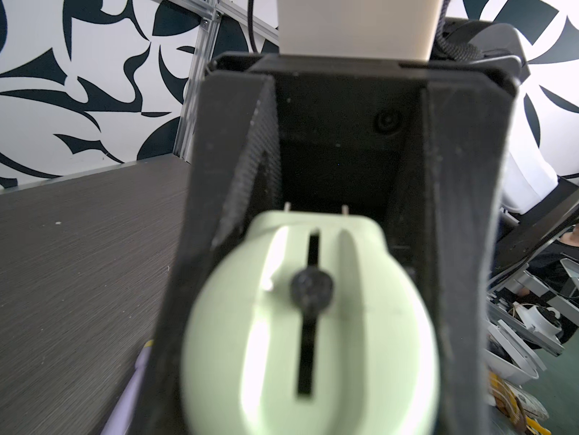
Can you tell how far the surface at (77,19) is from the camera (m)?
around 0.465 m
Determine whether the surface at (77,297) is positioned at a distance of less than 0.2 m from the camera.
nope
Check whether the distance from the camera to the surface at (50,173) is below 1 m.
yep
